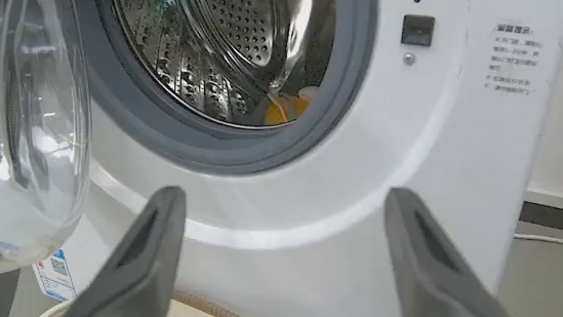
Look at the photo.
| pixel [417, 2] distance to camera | 369 millimeters |
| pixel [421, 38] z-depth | 378 millimeters |
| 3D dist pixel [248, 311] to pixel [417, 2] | 378 millimeters |
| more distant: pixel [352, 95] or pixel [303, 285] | pixel [303, 285] |
